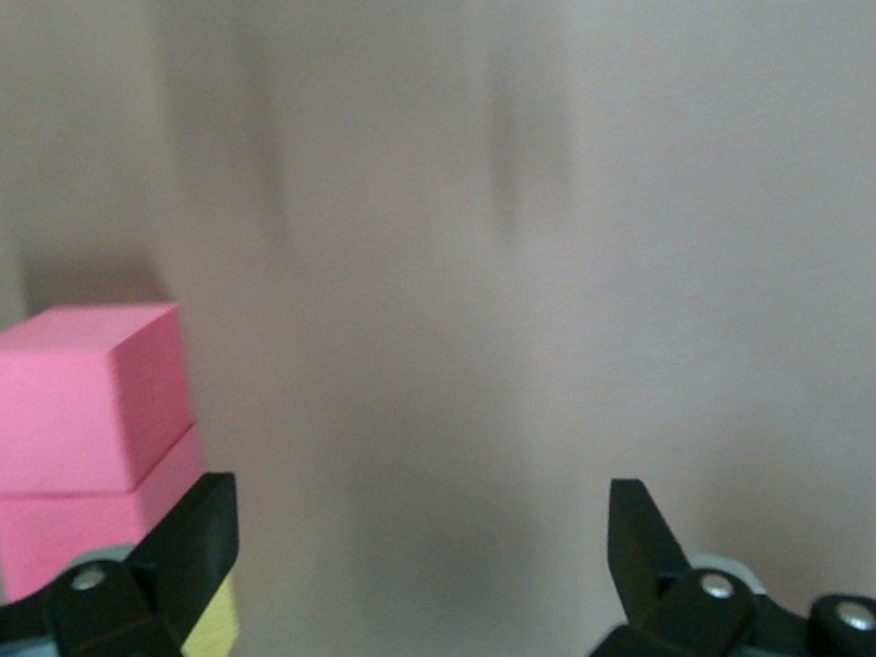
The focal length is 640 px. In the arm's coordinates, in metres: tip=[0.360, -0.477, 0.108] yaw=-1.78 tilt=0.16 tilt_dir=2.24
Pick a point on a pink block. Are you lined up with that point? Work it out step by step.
Pink block: pixel (75, 404)
Spot straight below the gripper: (468, 357)
Error right in the picture ≈ -0.142 m
Error up in the picture ≈ 0.000 m
Picture right, in the arm's axes = (cos(yaw), sin(yaw)) = (cos(-1.78), sin(-1.78)) = (-0.208, -0.978)
Picture up, in the arm's axes = (-sin(yaw), cos(yaw)) = (0.978, -0.208)
Move = error right × picture right + error up × picture up = -0.142 × (-0.208, -0.978) + 0.000 × (0.978, -0.208) = (0.030, 0.139) m
New position = tip + move = (0.360, -0.477) + (0.030, 0.139) = (0.390, -0.338) m
Length of the move = √(0.030² + 0.139²) = 0.142 m
Lined up (within 0.02 m)? 0.142 ≥ 0.02, so no
